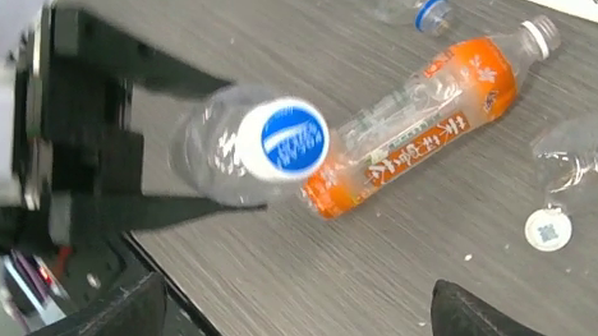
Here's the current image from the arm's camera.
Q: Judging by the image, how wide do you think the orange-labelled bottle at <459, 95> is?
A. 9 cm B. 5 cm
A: B
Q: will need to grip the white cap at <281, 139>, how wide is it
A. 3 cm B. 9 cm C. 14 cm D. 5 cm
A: A
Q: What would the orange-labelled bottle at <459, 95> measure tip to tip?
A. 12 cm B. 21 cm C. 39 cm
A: B
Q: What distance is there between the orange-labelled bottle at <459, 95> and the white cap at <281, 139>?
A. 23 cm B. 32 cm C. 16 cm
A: A
